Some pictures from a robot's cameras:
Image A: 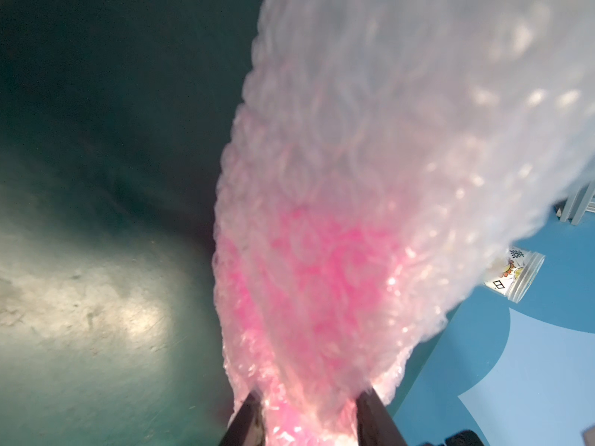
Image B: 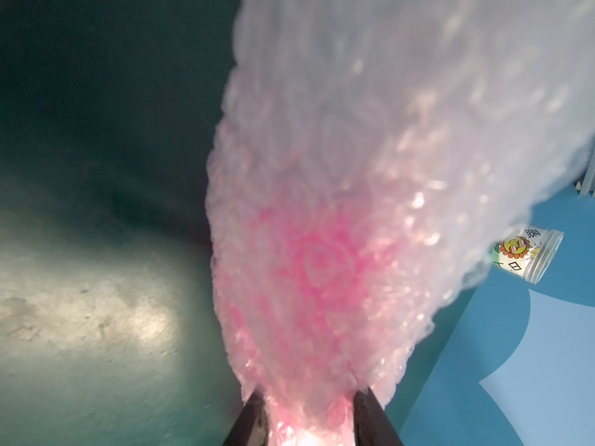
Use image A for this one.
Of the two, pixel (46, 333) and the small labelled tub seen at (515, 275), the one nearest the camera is pixel (46, 333).
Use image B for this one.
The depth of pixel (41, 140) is 81 mm.
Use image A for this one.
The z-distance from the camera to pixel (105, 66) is 79 mm.
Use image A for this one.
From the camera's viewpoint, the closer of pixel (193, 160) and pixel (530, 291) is pixel (193, 160).
